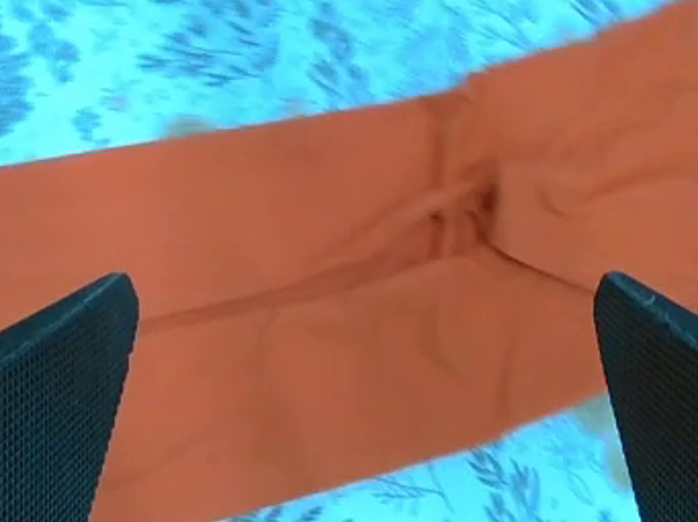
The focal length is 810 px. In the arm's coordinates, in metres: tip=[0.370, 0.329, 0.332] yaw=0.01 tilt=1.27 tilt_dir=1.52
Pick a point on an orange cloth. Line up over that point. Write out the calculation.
Orange cloth: at (367, 281)
Going straight down, the gripper lands at: (264, 441)
Offset right in the picture ≈ 0.055 m
Offset up in the picture ≈ 0.091 m
Picture right, in the arm's axes = (cos(yaw), sin(yaw)) = (cos(0.01), sin(0.01)) = (1.000, 0.010)
Picture up, in the arm's axes = (-sin(yaw), cos(yaw)) = (-0.010, 1.000)
Move = offset right × picture right + offset up × picture up = 0.055 × (1.000, 0.010) + 0.091 × (-0.010, 1.000) = (0.054, 0.092) m
Goal = tip + move = (0.370, 0.329) + (0.054, 0.092) = (0.424, 0.421) m
Distance to move = √(0.054² + 0.092²) = 0.107 m
Lined up already (within 0.02 m)? 0.107 ≥ 0.02, so no
